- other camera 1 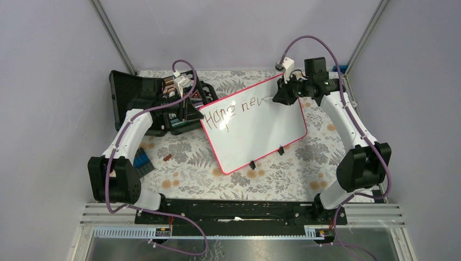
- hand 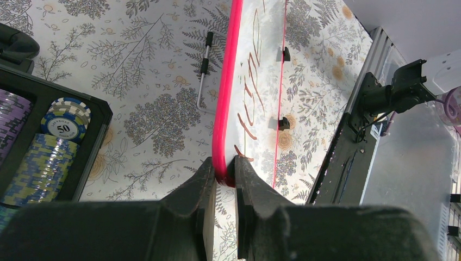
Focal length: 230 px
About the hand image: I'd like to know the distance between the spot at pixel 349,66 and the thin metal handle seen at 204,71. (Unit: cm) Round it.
Approximately 42 cm.

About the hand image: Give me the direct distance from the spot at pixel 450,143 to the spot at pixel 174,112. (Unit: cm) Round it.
Approximately 98 cm.

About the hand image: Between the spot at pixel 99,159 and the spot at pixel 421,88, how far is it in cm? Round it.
Approximately 59 cm.

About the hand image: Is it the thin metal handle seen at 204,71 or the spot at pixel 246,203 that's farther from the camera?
The thin metal handle seen at 204,71.

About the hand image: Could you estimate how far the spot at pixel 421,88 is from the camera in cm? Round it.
Approximately 46 cm.

